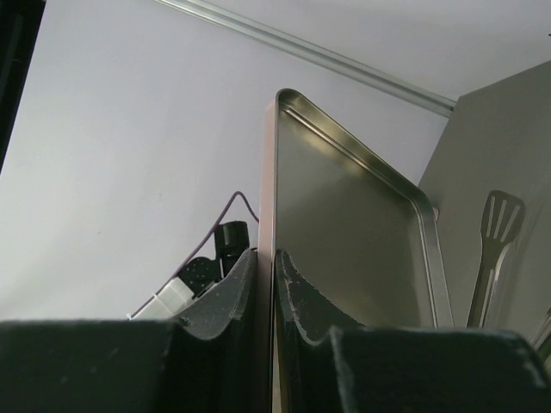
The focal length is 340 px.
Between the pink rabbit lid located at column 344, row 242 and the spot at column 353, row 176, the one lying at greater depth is the spot at column 353, row 176.
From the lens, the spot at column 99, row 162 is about 805mm away.
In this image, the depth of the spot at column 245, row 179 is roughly 790mm.
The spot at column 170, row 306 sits 599mm from the camera.
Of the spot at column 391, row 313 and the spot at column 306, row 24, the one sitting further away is the spot at column 306, row 24.
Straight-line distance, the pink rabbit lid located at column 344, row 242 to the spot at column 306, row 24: 571mm.
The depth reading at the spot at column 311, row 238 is 179mm.
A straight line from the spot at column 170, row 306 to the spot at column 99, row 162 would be 425mm long.
